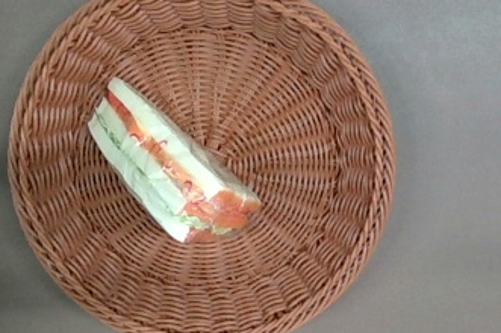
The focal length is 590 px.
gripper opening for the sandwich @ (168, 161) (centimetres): 5.5
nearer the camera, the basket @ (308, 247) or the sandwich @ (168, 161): sandwich
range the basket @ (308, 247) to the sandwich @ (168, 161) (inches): 6.6
